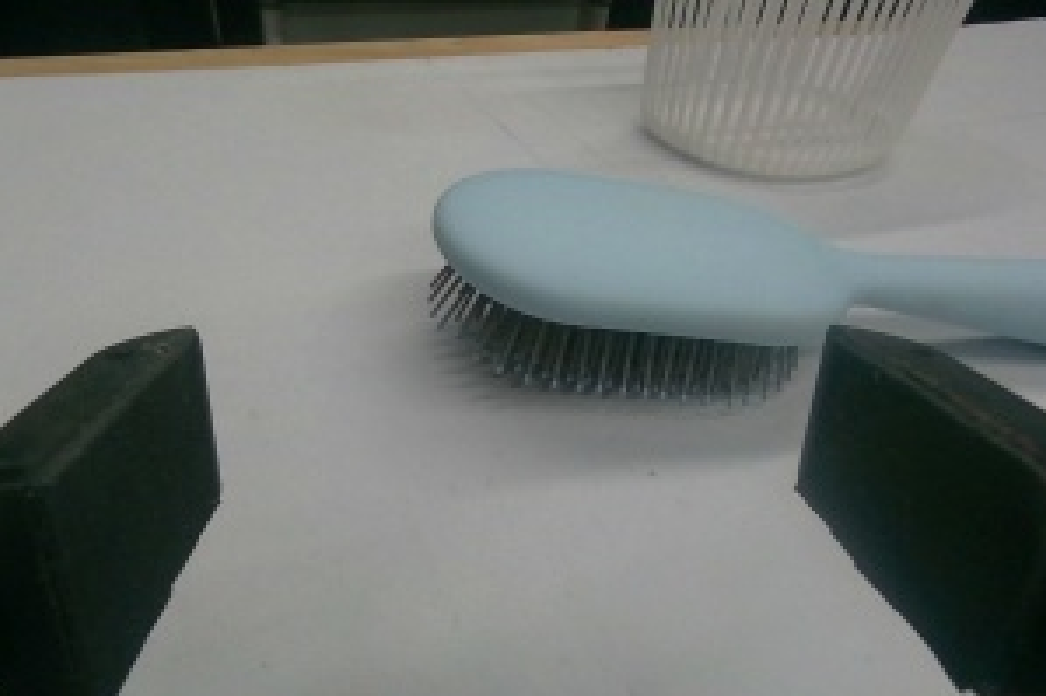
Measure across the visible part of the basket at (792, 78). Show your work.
Physical size ≈ 12.0 cm
Opposite edges: (645, 90), (921, 90)
Apparent size = 921 - 645 = 276 px
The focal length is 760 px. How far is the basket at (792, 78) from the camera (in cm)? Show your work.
Depth = focal length × physical size / apparent size = 760 × 12.0 / 276 = 33.0 cm
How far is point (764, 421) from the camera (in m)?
0.21
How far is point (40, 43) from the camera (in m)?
1.43
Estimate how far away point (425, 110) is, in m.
0.37
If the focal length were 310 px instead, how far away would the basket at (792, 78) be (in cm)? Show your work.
Depth = focal length × physical size / apparent size = 310 × 12.0 / 276 = 13.5 cm
